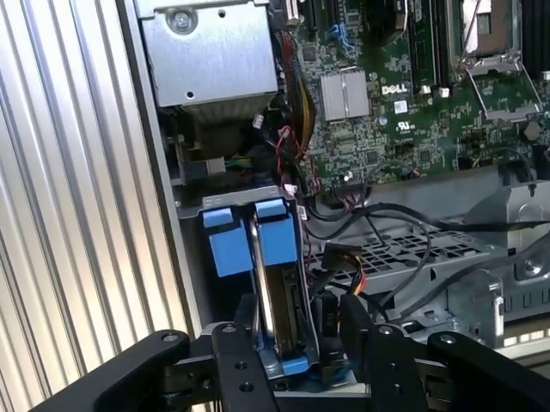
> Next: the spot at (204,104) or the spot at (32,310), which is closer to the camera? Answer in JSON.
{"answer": "spot at (204,104)"}
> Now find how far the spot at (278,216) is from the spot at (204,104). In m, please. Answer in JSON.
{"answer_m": 0.076}
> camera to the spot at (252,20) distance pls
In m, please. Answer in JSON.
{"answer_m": 0.173}
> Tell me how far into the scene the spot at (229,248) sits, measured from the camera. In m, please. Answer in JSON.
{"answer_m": 0.200}
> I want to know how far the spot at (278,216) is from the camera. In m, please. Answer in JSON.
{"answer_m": 0.204}
